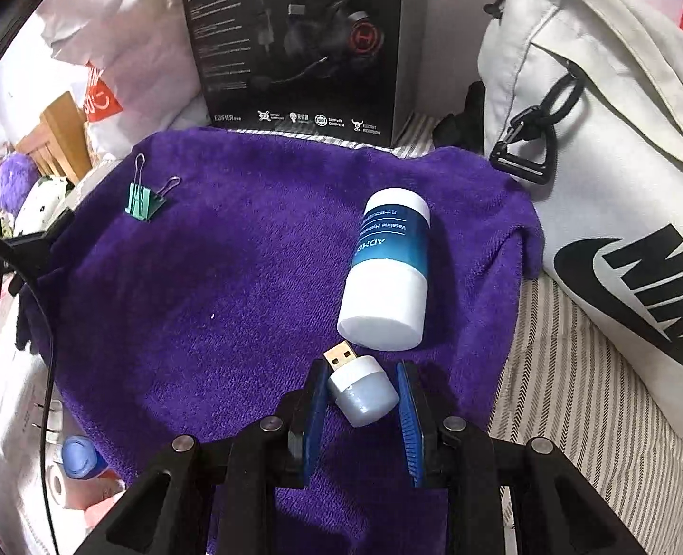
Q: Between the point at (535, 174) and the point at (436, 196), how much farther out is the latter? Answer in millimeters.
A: Approx. 43 mm.
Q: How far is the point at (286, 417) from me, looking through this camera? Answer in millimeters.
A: Approx. 83 mm.
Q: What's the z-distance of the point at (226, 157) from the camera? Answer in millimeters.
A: Approx. 206 mm.
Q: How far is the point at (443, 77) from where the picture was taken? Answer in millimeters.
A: Approx. 233 mm.
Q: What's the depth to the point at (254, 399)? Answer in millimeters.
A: Approx. 121 mm.
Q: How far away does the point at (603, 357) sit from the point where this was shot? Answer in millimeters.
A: Approx. 119 mm.
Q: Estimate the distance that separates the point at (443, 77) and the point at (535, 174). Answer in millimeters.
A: Approx. 197 mm.
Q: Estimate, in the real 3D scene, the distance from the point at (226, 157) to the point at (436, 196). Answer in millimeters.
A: Approx. 161 mm.
